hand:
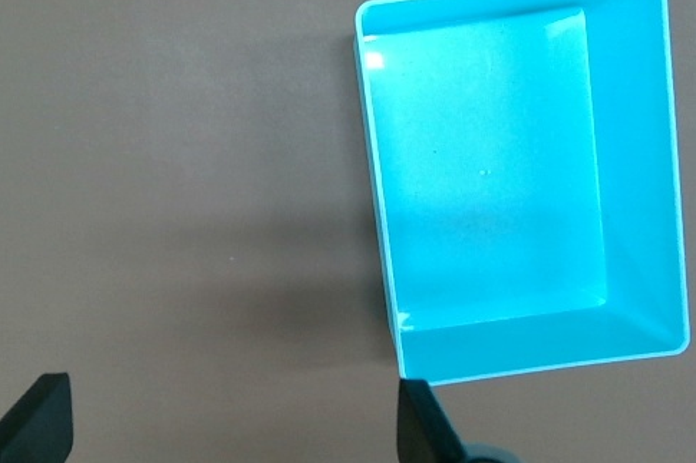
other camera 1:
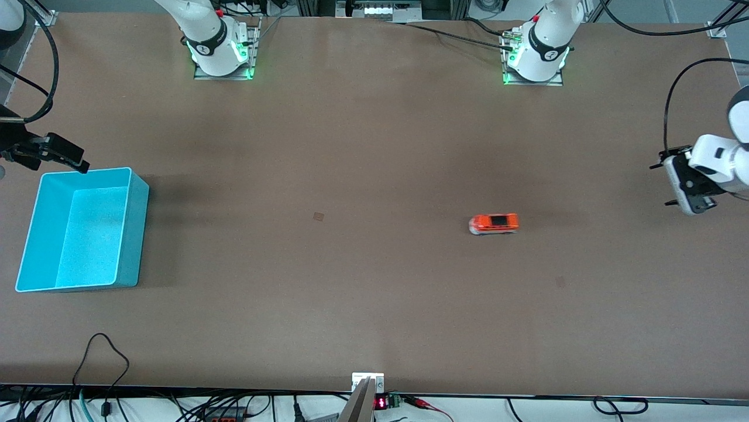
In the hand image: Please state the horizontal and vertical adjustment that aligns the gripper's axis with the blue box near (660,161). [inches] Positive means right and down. [13.1, -1.9]
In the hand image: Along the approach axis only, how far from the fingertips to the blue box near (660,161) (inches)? 11.7
